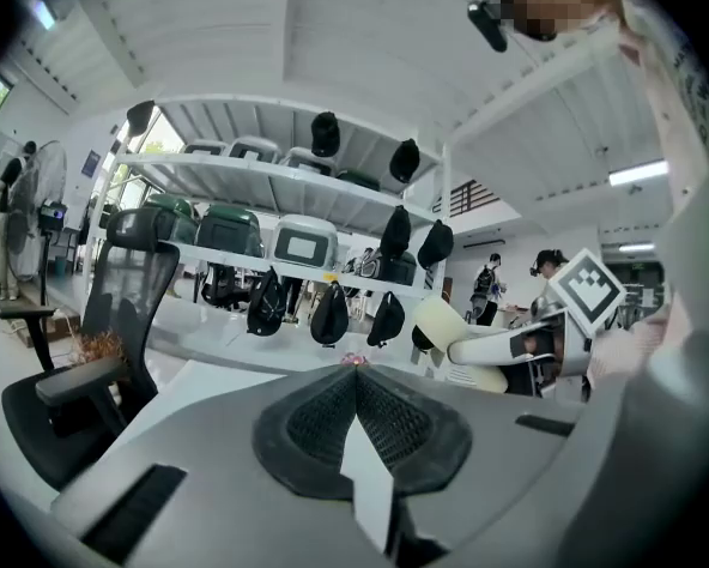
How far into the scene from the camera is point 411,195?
1.343 m

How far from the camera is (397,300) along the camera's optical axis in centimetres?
79.7

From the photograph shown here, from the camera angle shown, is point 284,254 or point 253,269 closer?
point 253,269

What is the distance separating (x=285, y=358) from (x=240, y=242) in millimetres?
570

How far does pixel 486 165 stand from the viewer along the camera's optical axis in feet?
5.847

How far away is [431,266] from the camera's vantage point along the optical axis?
946mm

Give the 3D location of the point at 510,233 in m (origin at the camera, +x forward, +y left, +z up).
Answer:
(3.282, -3.560, 1.131)

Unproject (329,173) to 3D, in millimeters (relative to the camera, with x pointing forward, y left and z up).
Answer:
(873, 131, 598)

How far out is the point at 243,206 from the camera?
1126 mm

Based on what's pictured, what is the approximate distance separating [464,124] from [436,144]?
434 mm

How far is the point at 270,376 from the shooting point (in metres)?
0.512

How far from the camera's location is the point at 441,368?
38.34 inches

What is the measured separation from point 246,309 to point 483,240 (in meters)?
5.107

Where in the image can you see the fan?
[48, 181]

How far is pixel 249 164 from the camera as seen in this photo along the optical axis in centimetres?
62.2

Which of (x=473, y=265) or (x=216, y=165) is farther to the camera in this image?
(x=473, y=265)

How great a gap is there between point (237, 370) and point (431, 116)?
8.394 feet

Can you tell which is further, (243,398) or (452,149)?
(452,149)
